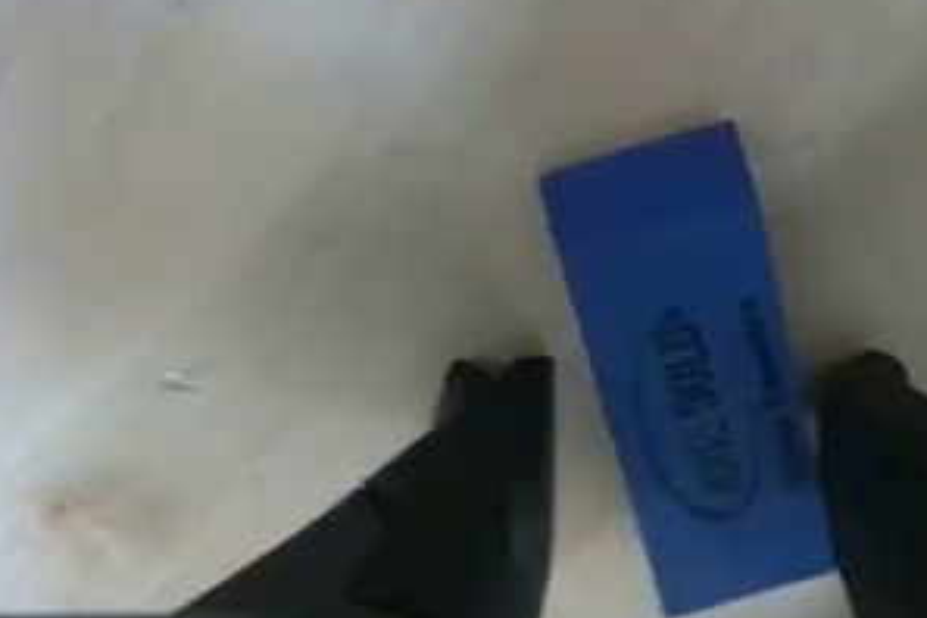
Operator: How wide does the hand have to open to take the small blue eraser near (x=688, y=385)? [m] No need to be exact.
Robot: The estimated width of the small blue eraser near (x=688, y=385) is 0.02 metres.
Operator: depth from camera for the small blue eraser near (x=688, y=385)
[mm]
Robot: Relative to the camera, the small blue eraser near (x=688, y=385) sits at a depth of 100 millimetres.
